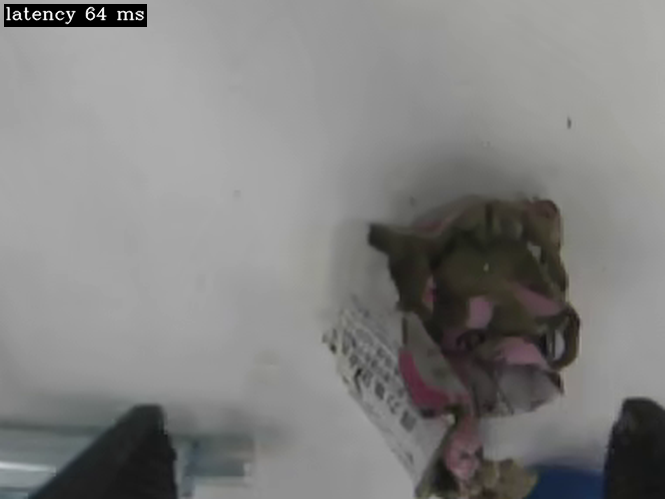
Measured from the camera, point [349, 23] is 6 in away.
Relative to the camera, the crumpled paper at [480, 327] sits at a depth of 6 in.
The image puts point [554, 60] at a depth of 6 in.
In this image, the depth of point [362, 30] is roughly 6 in.
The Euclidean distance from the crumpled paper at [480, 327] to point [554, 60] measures 2 in.
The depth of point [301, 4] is 6 in.
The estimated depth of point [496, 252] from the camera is 6 in.
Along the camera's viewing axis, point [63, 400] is 6 in out.
